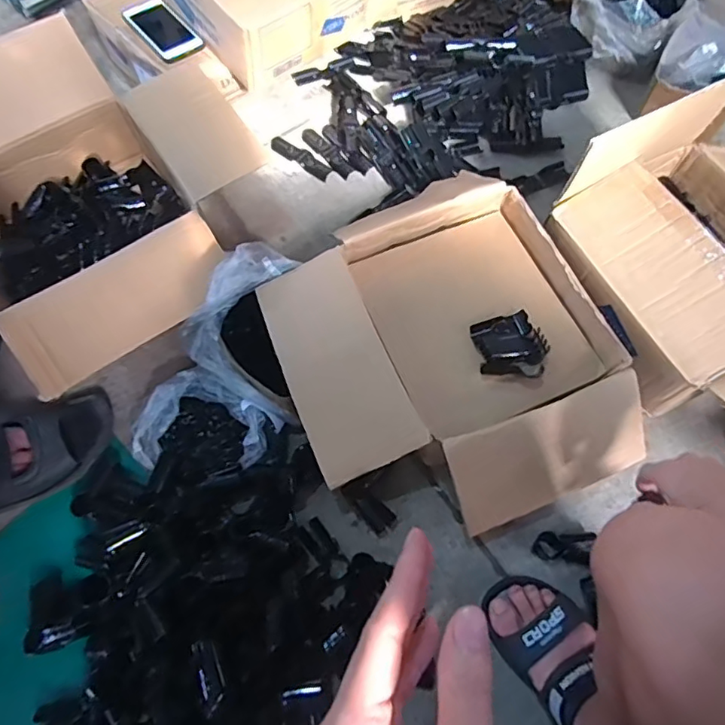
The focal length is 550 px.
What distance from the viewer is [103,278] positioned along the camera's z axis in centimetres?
76.0

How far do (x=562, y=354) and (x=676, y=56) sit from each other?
2.331ft

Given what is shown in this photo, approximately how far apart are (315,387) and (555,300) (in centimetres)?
37.2

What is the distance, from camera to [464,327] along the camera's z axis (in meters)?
0.762

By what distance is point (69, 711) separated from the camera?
692 millimetres

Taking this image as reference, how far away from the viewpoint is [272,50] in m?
0.879

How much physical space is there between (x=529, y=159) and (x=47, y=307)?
2.656ft

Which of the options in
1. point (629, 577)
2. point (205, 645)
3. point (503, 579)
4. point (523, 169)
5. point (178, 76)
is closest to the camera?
point (629, 577)

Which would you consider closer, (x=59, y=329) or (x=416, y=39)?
(x=59, y=329)

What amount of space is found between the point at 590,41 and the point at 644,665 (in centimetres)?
107.5

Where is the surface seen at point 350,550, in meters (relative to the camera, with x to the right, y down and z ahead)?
(-0.015, 0.242, 0.734)

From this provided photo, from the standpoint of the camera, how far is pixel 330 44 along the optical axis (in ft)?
3.476

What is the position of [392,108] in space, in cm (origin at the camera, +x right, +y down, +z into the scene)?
(5.8, -48.0, 100.5)

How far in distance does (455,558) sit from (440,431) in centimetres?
17.4

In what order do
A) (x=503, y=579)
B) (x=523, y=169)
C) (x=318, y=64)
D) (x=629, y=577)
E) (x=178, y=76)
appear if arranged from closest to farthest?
(x=629, y=577) → (x=503, y=579) → (x=178, y=76) → (x=523, y=169) → (x=318, y=64)

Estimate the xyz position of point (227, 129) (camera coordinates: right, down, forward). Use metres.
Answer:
(-0.216, -0.376, 0.863)

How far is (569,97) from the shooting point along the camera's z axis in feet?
3.267

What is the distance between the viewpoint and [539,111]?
98.0 centimetres

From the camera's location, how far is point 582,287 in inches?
28.89

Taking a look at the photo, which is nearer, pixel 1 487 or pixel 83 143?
pixel 1 487

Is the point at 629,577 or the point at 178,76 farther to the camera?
the point at 178,76

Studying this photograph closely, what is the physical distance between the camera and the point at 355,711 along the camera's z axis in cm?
23.2

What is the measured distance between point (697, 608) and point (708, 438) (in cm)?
57.2
